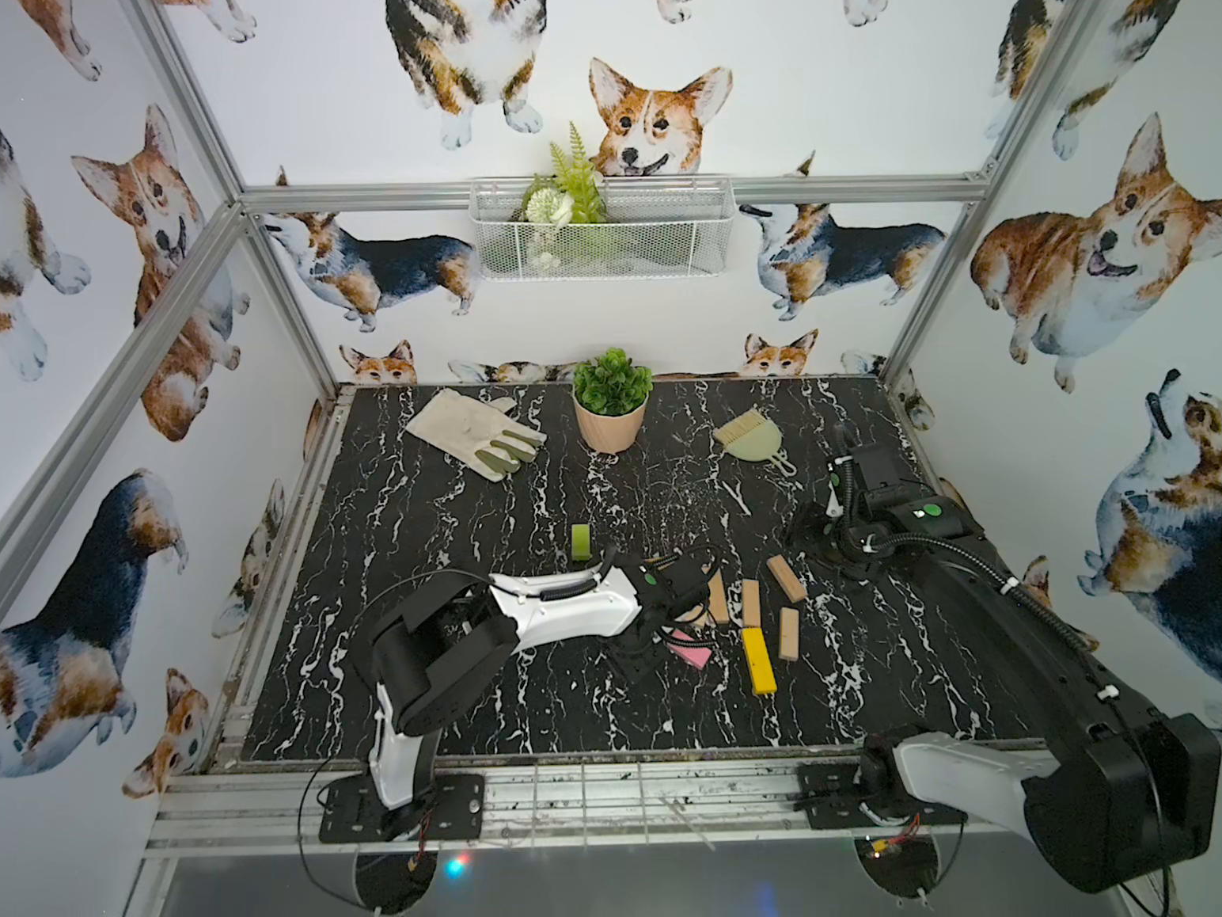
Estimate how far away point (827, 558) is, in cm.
71.9
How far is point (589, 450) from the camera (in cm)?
112.6
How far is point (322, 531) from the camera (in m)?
1.022
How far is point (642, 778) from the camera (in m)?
0.781
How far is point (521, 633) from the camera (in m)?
0.497
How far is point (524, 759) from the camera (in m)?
0.799
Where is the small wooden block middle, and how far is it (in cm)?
(750, 590), 93.5 cm
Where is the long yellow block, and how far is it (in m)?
(761, 675), 0.852 m
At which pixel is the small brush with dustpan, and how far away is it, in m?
(752, 436), 1.142 m
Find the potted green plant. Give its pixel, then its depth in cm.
(610, 393), 103.6 cm
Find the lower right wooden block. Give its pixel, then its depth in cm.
(791, 618), 90.8 cm
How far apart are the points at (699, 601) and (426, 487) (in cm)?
56.3
